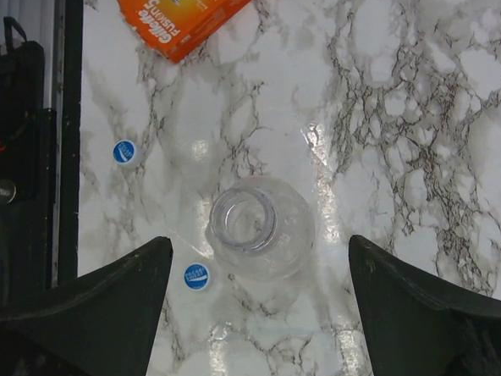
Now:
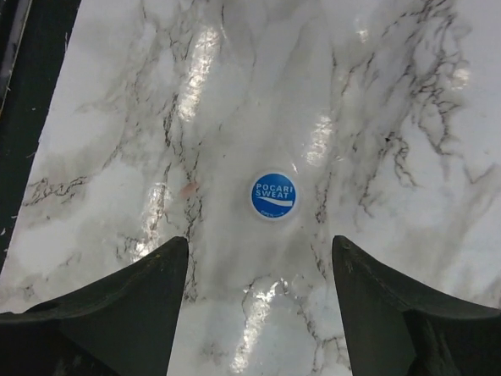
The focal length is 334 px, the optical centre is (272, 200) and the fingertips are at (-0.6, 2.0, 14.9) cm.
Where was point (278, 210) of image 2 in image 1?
[201, 282]
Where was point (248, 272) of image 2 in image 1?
[207, 326]
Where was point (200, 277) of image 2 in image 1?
[182, 343]
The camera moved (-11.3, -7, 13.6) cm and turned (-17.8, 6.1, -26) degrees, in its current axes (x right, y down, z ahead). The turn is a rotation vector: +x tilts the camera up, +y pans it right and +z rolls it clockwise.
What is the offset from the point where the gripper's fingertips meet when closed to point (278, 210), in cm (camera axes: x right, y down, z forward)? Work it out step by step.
Same point in image 1: (201, 282)
Lens distortion: small
With the camera's turn undone = (201, 282) rotated by (17.8, -6.1, 26) degrees = (159, 133)
Parallax in x = 159 - 278 = -119 px
Pixels from centre = 159 - 272 = -113 px
Depth = (focal length * move right - pixels from centre * move ahead) / parallax = (334 * (-11.3) - (-113) * 13.6) / (-119) = (-3774.2 - (-1536.8)) / (-119) = -2237.4 / (-119) = 18.8 cm
Right of the camera = (x - centre x) * depth / focal length = (278 - 272) * 18.8 / 334 = 0.3 cm
Down from the camera = (y - centre y) * depth / focal length = (210 - 200) * 18.8 / 334 = 0.6 cm
From the fingertips = (right, down, depth) - fingertips = (0.3, 0.6, 18.8) - (-0.6, 2.0, 14.9) = (0.9, -1.4, 3.9) cm
Between the fingers? no
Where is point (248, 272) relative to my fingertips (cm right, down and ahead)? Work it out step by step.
Same point in image 1: (207, 326)
Lens distortion: small
With the camera's turn undone = (207, 326) rotated by (17.8, -6.1, 26) degrees = (149, 175)
Parallax in x = 149 - 248 = -99 px
Pixels from centre = 149 - 272 = -123 px
Depth = (focal length * move right - pixels from centre * move ahead) / parallax = (334 * (-11.3) - (-123) * 13.6) / (-99) = (-3774.2 - (-1672.8)) / (-99) = -2101.4 / (-99) = 21.2 cm
Right of the camera = (x - centre x) * depth / focal length = (248 - 272) * 21.2 / 334 = -1.5 cm
Down from the camera = (y - centre y) * depth / focal length = (272 - 200) * 21.2 / 334 = 4.6 cm
From the fingertips = (right, down, depth) - fingertips = (-1.5, 4.6, 21.2) - (-0.6, 2.0, 14.9) = (-0.9, 2.6, 6.3) cm
Between the fingers? no
